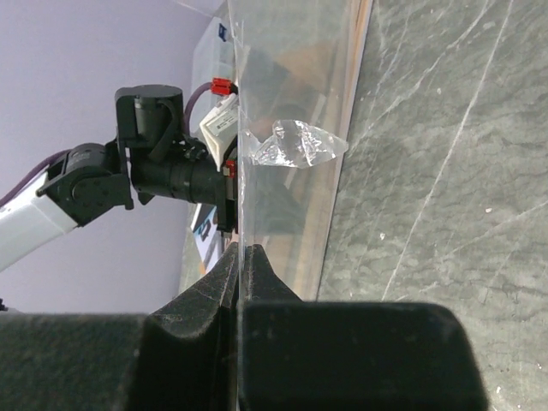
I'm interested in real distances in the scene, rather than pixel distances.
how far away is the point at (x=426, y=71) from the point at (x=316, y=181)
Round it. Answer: About 15 cm.
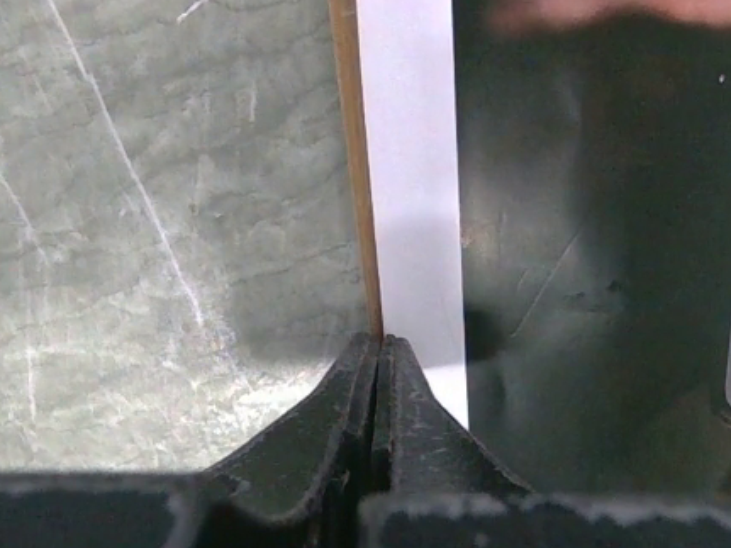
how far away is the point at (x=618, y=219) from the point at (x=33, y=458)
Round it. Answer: About 13 cm.
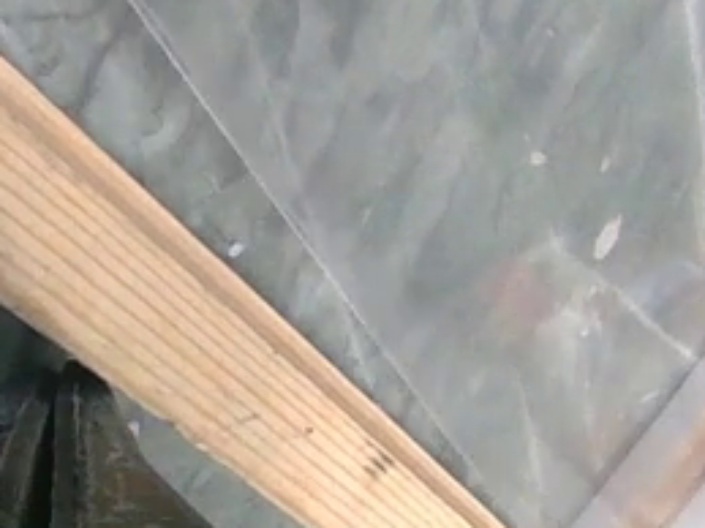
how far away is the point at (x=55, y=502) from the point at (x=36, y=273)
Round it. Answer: About 3 cm.
